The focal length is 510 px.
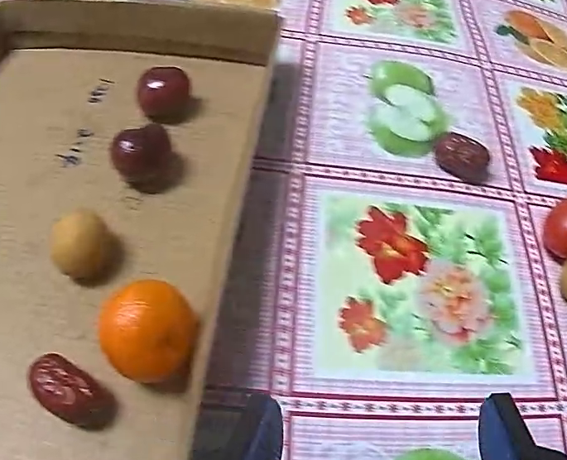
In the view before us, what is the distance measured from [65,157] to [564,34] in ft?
1.330

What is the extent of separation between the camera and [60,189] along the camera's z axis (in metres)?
0.235

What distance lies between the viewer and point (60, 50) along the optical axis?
308 millimetres

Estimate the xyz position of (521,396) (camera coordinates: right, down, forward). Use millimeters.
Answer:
(99, 70, 190)

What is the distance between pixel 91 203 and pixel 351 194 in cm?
12.7

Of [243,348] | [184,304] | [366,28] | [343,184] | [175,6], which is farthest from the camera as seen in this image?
[366,28]

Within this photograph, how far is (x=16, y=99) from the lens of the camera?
27.6 cm

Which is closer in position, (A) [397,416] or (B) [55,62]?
(A) [397,416]

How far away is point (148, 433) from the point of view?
171mm

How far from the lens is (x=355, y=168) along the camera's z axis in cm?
26.2

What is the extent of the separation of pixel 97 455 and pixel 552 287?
0.714 feet

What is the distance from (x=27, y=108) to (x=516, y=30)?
36.6 centimetres

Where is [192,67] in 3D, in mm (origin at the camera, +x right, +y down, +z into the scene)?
(-58, -99, 299)

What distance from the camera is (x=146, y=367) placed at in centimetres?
16.3

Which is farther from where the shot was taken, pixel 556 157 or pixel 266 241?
pixel 556 157

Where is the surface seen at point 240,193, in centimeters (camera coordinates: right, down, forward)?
(-1.7, -1.4, 20.0)

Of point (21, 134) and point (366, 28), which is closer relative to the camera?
point (21, 134)

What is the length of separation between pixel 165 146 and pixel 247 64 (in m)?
0.103

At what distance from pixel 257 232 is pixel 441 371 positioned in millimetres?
102

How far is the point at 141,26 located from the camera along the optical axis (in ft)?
0.964

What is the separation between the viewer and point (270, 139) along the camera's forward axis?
0.271 metres

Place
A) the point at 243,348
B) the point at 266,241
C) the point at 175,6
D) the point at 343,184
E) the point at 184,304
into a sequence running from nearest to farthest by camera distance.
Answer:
the point at 184,304, the point at 243,348, the point at 266,241, the point at 343,184, the point at 175,6

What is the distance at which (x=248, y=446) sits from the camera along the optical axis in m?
0.095
